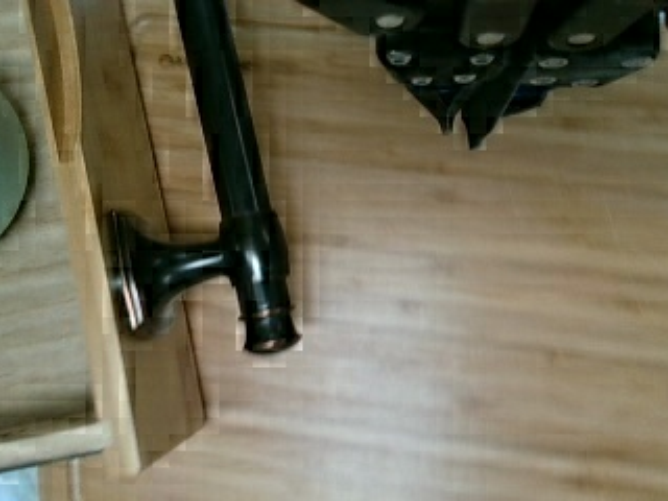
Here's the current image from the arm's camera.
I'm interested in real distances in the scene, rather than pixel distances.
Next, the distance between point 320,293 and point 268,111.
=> About 101 millimetres
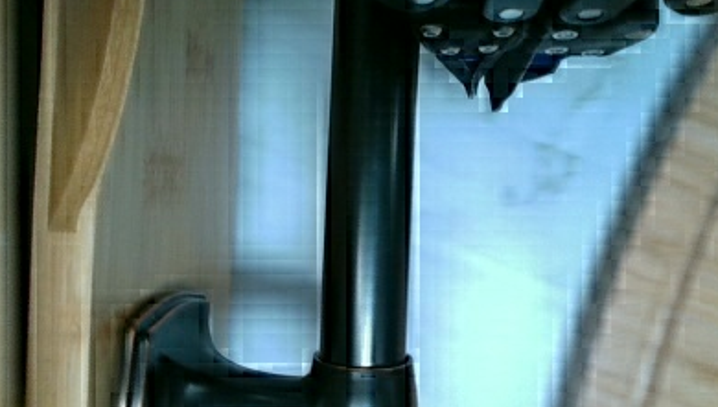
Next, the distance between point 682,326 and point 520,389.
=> About 61 millimetres
